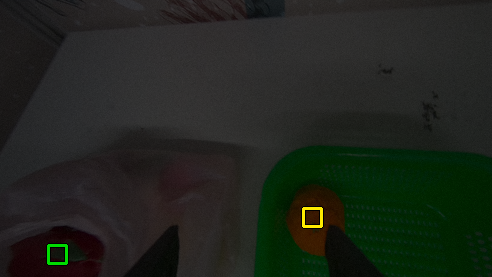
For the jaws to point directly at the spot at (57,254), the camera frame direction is down.
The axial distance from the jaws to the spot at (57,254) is 4 inches.
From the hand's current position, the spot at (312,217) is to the right.
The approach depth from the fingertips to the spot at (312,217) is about 4 inches.
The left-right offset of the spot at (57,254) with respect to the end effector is 9 inches to the left.
